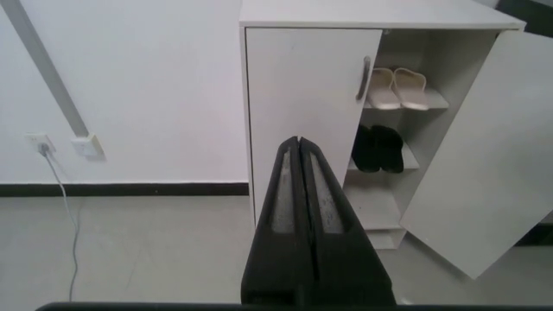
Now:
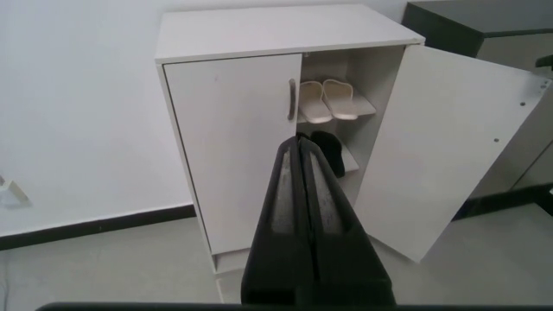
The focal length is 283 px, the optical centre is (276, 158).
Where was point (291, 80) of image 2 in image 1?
[366, 58]
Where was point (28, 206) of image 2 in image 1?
[103, 160]
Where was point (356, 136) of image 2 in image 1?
[419, 134]
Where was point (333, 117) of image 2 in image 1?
[401, 105]
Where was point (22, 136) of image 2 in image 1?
[108, 96]
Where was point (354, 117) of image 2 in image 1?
[425, 107]
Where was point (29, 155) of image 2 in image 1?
[111, 113]
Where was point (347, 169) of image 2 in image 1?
[406, 167]
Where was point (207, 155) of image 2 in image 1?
[271, 127]
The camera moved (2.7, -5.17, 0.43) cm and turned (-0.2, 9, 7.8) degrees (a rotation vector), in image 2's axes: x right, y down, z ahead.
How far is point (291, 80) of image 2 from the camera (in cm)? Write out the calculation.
In image 1: (366, 58)
Lens distortion: small
Corrected for the turn = (366, 58) rotated by (0.2, -9, -7.8) degrees = (305, 52)
Parallax in y = 52 − 80 = -28 px
Pixels from centre = 52 − 158 = -106 px
Depth = (focal length × move down − pixels from centre × move ahead) / parallax = (283 × (-5.17) − (-106) × 0.43) / (-28) = (-1463.11 − (-45.58)) / (-28) = -1417.53 / (-28) = 50.6 cm
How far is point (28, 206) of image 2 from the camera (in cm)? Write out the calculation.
In image 1: (103, 160)
Lens distortion: small
Corrected for the turn = (103, 160) rotated by (0.2, -9, -7.8) degrees = (37, 189)
Parallax in y = 189 − 206 = -17 px
Pixels from centre = 189 − 158 = 31 px
Depth = (focal length × move down − pixels from centre × move ahead) / parallax = (283 × (-5.17) − 31 × 0.43) / (-17) = (-1463.11 − 13.33) / (-17) = -1476.44 / (-17) = 86.8 cm
